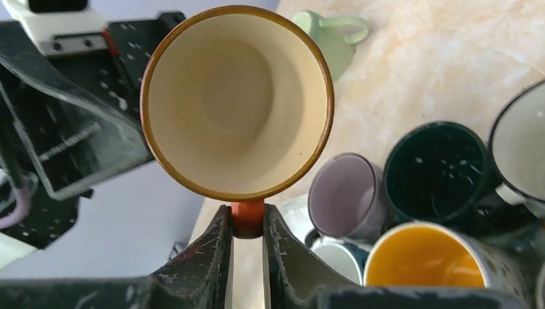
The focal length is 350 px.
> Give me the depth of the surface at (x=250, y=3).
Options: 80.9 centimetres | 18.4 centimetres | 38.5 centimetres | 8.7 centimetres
80.9 centimetres
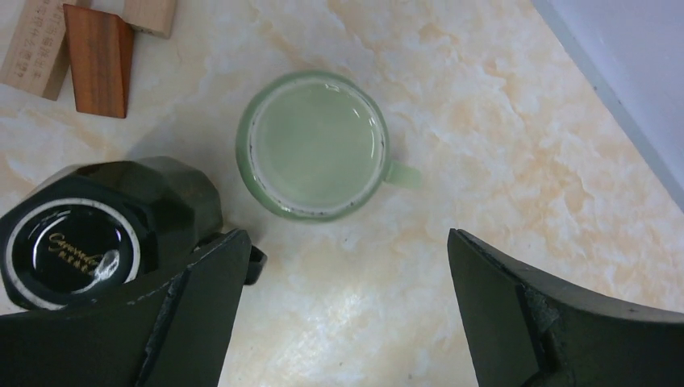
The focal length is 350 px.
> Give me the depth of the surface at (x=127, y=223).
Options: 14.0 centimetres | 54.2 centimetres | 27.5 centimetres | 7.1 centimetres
14.0 centimetres
